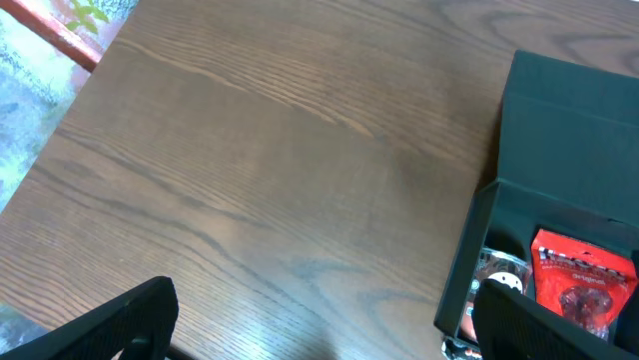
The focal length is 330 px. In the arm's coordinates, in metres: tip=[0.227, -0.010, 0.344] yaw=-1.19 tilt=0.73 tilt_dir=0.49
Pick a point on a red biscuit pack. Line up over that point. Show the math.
Red biscuit pack: at (584, 276)
Going straight down, the gripper lands at: (345, 275)
Offset right in the image ~ 0.275 m
Offset up in the image ~ 0.002 m
Image right, in the arm's axes = (cos(yaw), sin(yaw)) = (cos(-1.19), sin(-1.19)) = (0.372, -0.928)
Image up, in the arm's axes = (-sin(yaw), cos(yaw)) = (0.928, 0.372)
Move = offset right * image right + offset up * image up = 0.275 * (0.372, -0.928) + 0.002 * (0.928, 0.372) = (0.104, -0.254) m
New position = tip + move = (0.227, -0.010) + (0.104, -0.254) = (0.331, -0.264) m
Length of the move = sqrt(0.104**2 + (-0.254)**2) = 0.274 m
Lined up before the move (within 0.02 m)? 0.274 >= 0.02, so no
